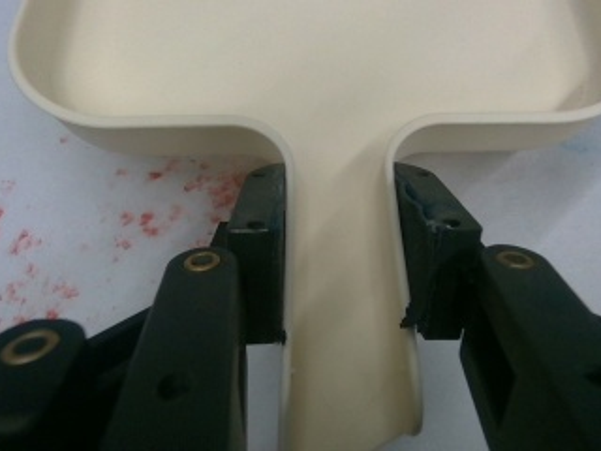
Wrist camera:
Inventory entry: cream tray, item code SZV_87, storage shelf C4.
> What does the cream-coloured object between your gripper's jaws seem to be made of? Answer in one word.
Plastic
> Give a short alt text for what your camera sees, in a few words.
Black gripper holding a cream tray-like object
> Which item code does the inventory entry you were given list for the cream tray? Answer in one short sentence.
The item code listed is SZV_87.
> Depth of the handle at [340, 282] from the viewer?
Approximately 101 millimetres.
> Pick the farther one: the spot at pixel [70, 235] or the spot at pixel [571, 96].
Probably the spot at pixel [70, 235].
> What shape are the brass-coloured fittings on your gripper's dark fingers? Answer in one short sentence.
They are round, like small rings.
